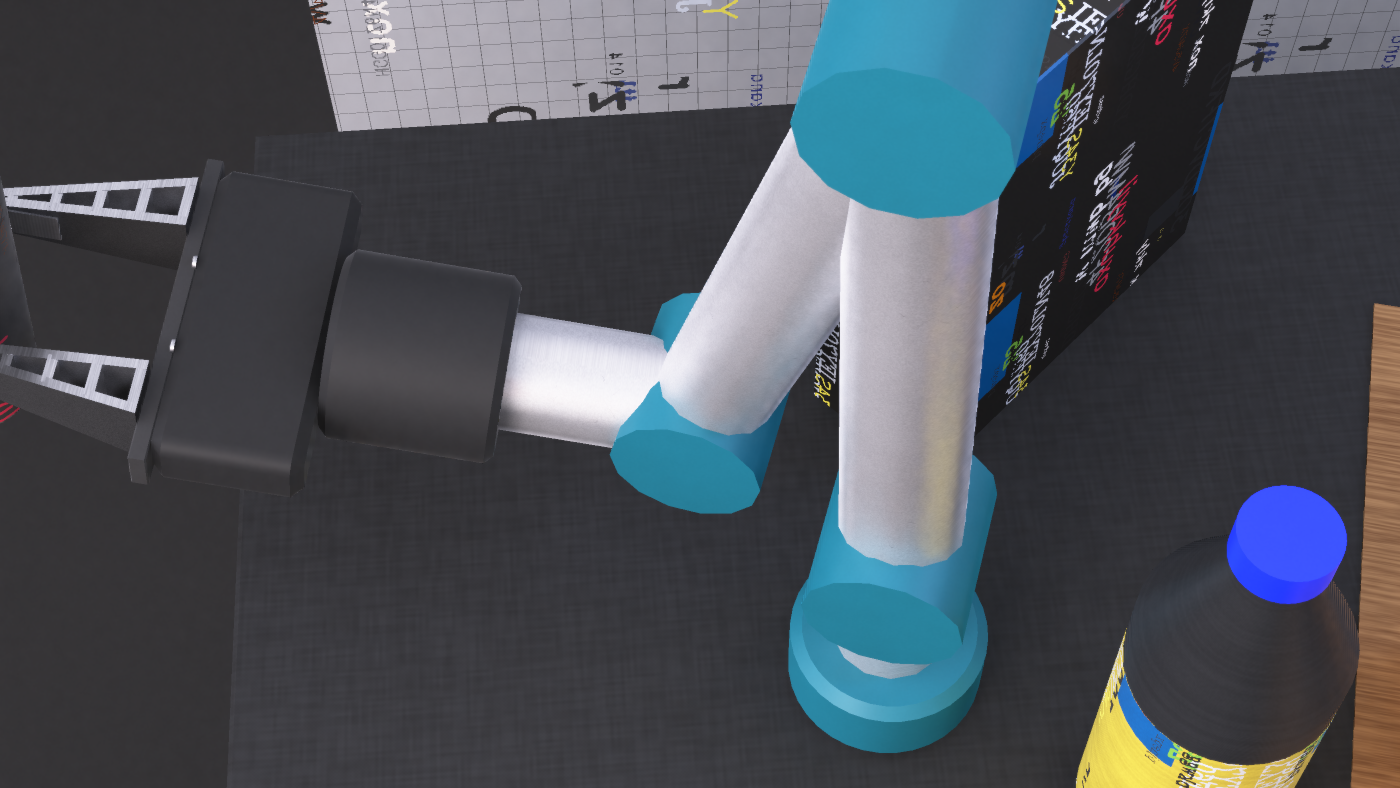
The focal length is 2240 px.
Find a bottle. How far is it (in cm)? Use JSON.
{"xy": [1231, 656], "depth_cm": 63.5}
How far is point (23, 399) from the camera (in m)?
0.746
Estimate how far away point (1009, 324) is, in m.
0.814
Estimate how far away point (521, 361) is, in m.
0.756
